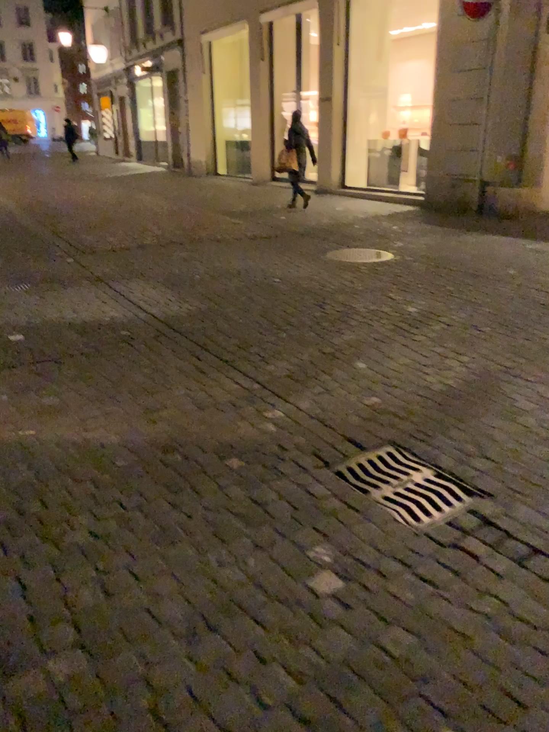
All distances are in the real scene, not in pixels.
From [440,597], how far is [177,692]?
31.4 inches

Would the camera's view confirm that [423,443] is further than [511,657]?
Yes

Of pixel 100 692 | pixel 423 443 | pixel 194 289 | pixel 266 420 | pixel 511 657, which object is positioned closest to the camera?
pixel 100 692

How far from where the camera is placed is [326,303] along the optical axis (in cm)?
455

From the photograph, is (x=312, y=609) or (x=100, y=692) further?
(x=312, y=609)

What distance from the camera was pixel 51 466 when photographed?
2.45 metres

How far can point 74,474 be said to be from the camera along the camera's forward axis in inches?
93.9

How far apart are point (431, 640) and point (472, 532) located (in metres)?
0.54

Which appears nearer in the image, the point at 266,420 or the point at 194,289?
the point at 266,420

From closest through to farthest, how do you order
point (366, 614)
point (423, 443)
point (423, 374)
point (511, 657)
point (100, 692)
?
point (100, 692) < point (511, 657) < point (366, 614) < point (423, 443) < point (423, 374)

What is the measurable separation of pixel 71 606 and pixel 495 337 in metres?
3.02

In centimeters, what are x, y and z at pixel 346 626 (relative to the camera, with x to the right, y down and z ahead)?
(20, 74, 167)

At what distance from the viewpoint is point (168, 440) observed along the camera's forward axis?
8.71ft

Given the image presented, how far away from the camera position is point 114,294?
15.9 feet

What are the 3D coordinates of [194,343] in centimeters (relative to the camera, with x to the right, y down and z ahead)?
(-50, -9, 383)

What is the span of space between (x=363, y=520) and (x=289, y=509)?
0.27 m

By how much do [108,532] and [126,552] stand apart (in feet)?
0.43

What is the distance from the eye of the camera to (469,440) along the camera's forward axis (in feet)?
8.73

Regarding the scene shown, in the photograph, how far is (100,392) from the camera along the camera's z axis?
3125 mm

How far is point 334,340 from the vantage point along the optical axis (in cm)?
385

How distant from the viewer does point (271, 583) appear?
1.83 meters

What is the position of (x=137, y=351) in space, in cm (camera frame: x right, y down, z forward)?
(-83, -4, 368)

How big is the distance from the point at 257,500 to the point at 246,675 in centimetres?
78
